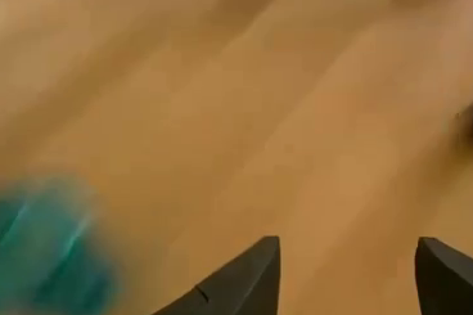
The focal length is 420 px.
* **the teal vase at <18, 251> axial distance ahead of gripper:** 8cm
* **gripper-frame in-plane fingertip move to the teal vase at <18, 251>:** 14cm left, then 4cm down
